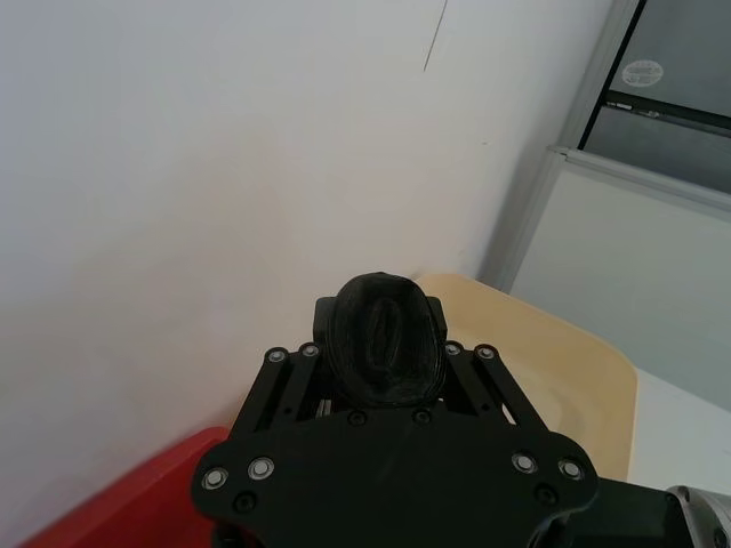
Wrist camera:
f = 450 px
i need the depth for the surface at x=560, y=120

about 0.884 meters

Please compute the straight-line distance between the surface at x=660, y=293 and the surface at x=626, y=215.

about 0.135 meters

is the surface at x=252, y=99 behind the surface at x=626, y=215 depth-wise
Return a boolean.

false

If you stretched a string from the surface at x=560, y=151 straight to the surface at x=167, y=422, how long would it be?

about 0.658 meters

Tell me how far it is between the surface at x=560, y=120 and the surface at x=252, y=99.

about 0.817 meters

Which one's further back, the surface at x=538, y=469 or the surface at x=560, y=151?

the surface at x=560, y=151

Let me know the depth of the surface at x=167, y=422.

about 0.289 meters

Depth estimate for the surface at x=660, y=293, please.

about 0.688 meters

